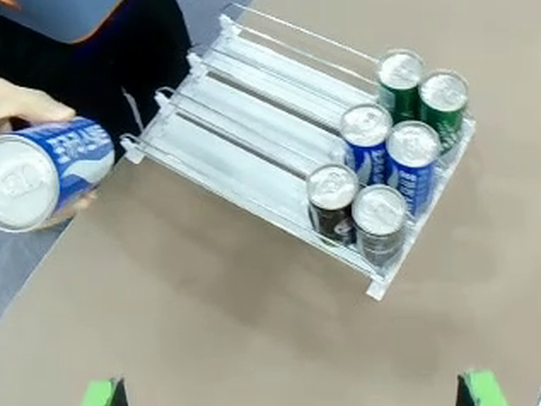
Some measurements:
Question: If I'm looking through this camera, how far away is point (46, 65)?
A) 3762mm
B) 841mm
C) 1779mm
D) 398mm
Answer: B) 841mm

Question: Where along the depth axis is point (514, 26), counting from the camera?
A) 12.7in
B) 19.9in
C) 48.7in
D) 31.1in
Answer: D) 31.1in

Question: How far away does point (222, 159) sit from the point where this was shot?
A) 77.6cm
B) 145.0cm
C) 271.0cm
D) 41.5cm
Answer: A) 77.6cm

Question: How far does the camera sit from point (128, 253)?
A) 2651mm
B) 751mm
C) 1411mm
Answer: B) 751mm

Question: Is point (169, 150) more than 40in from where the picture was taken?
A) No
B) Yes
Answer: A) No

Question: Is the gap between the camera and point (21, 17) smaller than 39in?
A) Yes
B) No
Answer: A) Yes

